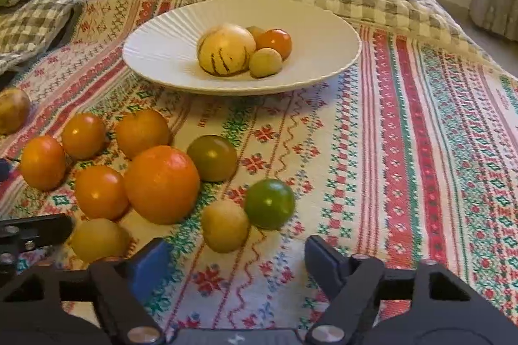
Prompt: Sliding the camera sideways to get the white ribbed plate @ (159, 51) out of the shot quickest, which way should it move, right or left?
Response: Right

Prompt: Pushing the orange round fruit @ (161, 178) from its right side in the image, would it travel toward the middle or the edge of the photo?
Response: The edge

